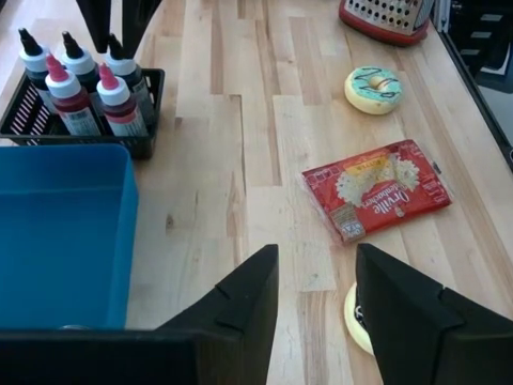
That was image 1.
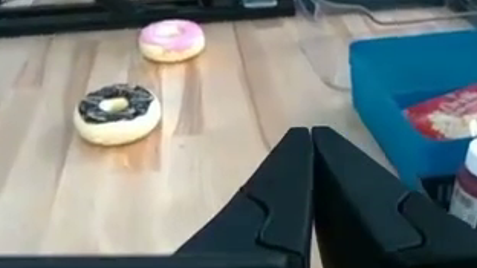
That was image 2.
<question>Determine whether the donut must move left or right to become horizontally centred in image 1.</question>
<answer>left</answer>
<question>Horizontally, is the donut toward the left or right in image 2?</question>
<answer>left</answer>
